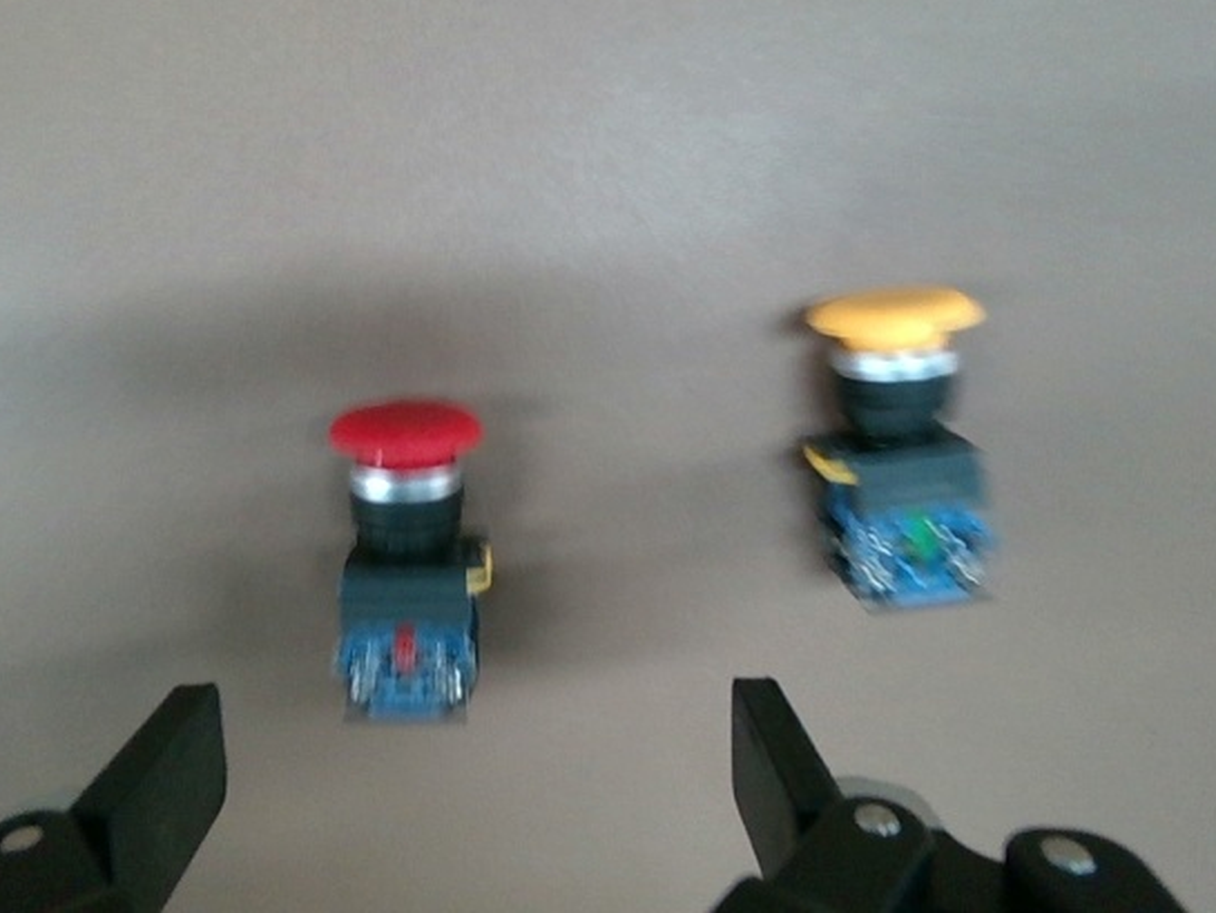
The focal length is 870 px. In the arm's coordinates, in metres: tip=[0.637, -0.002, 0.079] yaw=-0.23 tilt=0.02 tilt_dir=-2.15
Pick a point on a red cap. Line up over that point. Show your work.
Red cap: at (402, 434)
Going straight down, the gripper lands at: (491, 577)
Offset right in the picture ≈ -0.021 m
Offset up in the picture ≈ 0.039 m
Picture right, in the arm's axes = (cos(yaw), sin(yaw)) = (cos(-0.23), sin(-0.23)) = (0.974, -0.228)
Picture up, in the arm's axes = (-sin(yaw), cos(yaw)) = (0.228, 0.974)
Move = offset right × picture right + offset up × picture up = -0.021 × (0.974, -0.228) + 0.039 × (0.228, 0.974) = (-0.012, 0.043) m
Target = tip + move = (0.637, -0.002) + (-0.012, 0.043) = (0.625, 0.041) m
Distance to move = √((-0.012)² + 0.043²) = 0.045 m
Already lined up (within 0.02 m)? 0.045 ≥ 0.02, so no
